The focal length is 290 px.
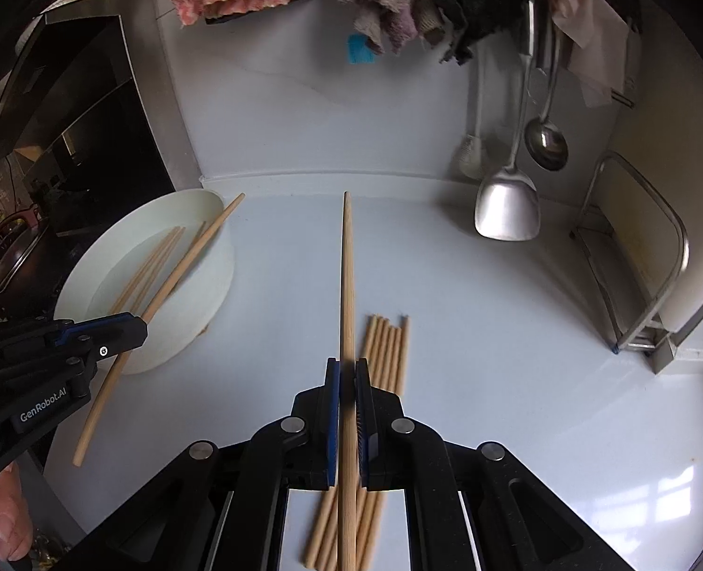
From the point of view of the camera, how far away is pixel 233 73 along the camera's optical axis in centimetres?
33.0

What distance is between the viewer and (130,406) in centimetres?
22.6

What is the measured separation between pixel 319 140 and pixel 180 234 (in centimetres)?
25.6

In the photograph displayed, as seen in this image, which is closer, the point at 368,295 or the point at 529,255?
the point at 368,295

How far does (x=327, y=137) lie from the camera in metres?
0.399

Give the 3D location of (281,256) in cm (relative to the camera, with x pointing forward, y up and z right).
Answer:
(36.3, 3.8, -9.0)

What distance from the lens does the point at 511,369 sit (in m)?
0.235

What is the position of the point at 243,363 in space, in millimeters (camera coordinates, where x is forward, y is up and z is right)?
(262, -75, -105)

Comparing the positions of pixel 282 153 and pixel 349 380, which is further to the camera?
pixel 282 153

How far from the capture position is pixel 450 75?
0.288 meters

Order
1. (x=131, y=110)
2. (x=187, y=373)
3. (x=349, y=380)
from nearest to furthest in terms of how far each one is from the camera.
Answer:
(x=349, y=380) < (x=187, y=373) < (x=131, y=110)

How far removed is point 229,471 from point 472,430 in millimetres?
207

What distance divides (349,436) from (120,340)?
131 millimetres

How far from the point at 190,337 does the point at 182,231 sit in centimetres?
20.4

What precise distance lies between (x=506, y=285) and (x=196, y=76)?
553 millimetres

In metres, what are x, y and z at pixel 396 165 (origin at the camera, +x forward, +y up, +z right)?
(0.410, 0.182, 0.069)

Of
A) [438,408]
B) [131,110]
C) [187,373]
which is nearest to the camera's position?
[438,408]

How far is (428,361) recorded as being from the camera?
0.252 metres

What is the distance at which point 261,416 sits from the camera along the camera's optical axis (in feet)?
0.738

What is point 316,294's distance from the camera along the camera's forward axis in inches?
12.43

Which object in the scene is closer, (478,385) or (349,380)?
(349,380)

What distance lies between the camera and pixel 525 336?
0.258 meters

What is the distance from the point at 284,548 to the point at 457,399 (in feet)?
0.621
